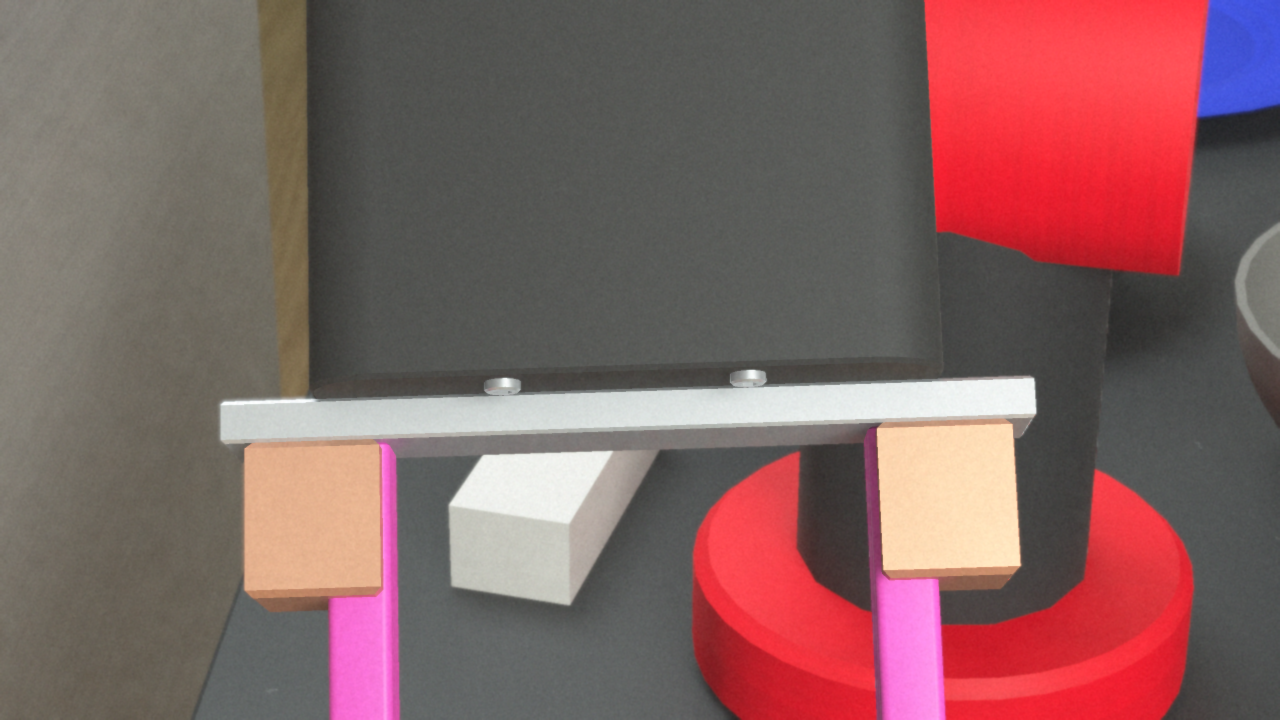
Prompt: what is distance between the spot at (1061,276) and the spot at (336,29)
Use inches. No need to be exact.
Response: 15 in

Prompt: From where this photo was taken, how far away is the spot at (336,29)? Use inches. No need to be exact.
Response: 16 in

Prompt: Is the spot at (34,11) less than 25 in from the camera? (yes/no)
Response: No

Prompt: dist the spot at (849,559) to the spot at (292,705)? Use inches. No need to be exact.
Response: 6 in

